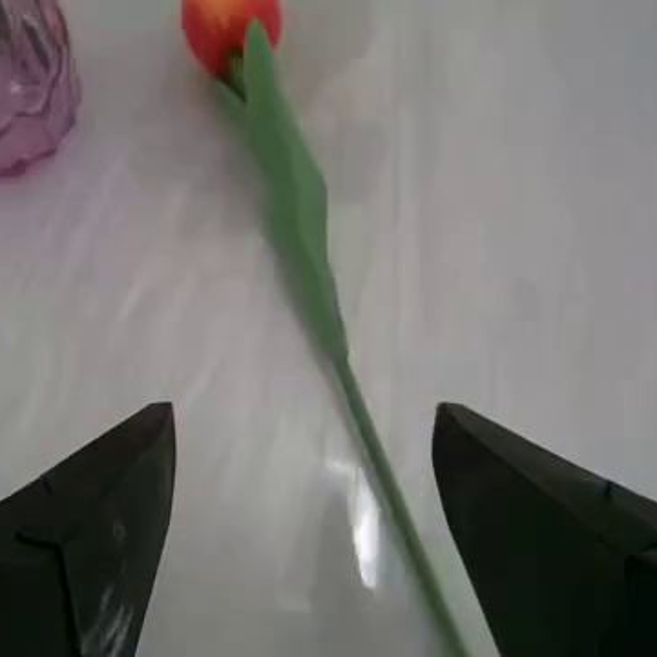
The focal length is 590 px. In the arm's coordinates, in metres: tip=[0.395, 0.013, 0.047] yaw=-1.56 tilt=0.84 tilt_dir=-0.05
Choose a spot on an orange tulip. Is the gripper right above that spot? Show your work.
Orange tulip: at (230, 30)
Going straight down, the gripper lands at: (282, 488)
Offset right in the picture ≈ -0.018 m
Offset up in the picture ≈ 0.134 m
Picture right, in the arm's axes = (cos(yaw), sin(yaw)) = (cos(-1.56), sin(-1.56)) = (0.011, -1.000)
Picture up, in the arm's axes = (-sin(yaw), cos(yaw)) = (1.000, 0.011)
Move = offset right * picture right + offset up * picture up = -0.018 * (0.011, -1.000) + 0.134 * (1.000, 0.011) = (0.134, 0.019) m
New position = tip + move = (0.395, 0.013) + (0.134, 0.019) = (0.529, 0.032) m
Distance to move = sqrt(0.134^2 + 0.019^2) = 0.135 m
Lined up (within 0.02 m)? 0.135 >= 0.02, so no
